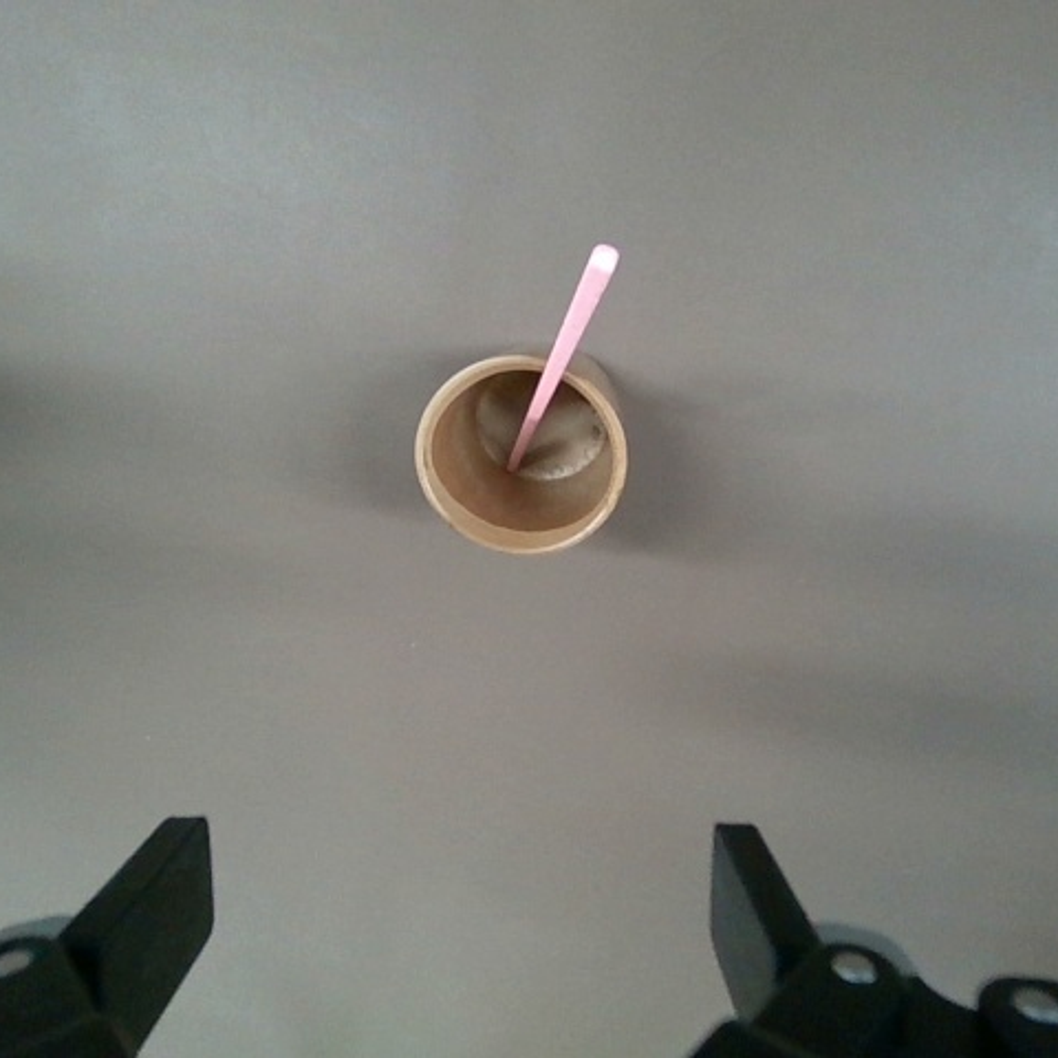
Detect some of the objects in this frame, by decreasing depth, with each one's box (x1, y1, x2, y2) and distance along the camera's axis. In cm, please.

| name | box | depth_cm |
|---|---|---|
| wooden cup | [414, 350, 628, 553] | 44.9 |
| pink stick | [507, 245, 619, 472] | 24.0 |

